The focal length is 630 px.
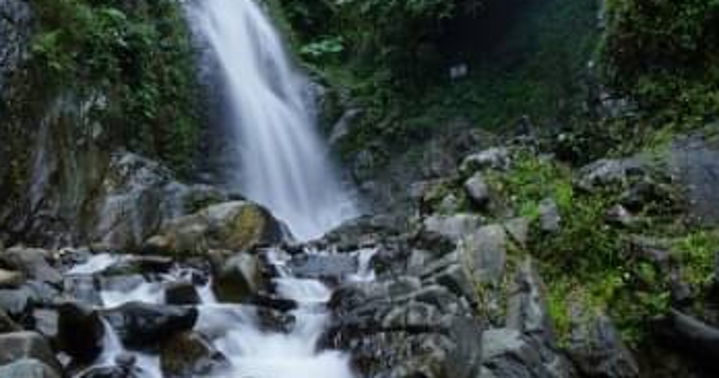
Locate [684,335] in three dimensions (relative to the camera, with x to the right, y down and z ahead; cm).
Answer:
(157, 71, 297)

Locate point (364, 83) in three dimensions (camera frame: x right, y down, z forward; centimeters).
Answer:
(8, -160, 958)

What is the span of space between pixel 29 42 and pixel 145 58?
159 cm

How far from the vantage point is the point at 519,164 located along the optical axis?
190 inches

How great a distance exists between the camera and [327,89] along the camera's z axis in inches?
377

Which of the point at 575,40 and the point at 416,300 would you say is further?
the point at 575,40

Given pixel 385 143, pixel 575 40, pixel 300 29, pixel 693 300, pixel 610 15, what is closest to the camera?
pixel 693 300

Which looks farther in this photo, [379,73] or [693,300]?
[379,73]

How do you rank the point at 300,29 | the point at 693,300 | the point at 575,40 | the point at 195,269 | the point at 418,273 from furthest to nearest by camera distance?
1. the point at 300,29
2. the point at 575,40
3. the point at 195,269
4. the point at 418,273
5. the point at 693,300

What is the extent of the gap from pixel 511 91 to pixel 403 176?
1.75m

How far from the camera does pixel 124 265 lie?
4.38 meters

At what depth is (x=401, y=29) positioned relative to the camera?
29.4 feet

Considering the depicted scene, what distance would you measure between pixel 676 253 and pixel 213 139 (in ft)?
18.6

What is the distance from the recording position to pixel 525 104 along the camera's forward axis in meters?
7.65

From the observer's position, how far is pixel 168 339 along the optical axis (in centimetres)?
320

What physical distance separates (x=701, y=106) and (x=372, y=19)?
6.17 metres

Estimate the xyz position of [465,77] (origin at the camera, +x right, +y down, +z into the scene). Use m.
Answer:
(1.44, -1.51, 8.52)

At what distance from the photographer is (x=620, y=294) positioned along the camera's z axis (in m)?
3.35

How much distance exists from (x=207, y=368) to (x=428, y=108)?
6.23 m

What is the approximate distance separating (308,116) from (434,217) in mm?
4878

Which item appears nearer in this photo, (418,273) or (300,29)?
(418,273)

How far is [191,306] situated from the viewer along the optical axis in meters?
3.42

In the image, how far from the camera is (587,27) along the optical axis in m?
7.21
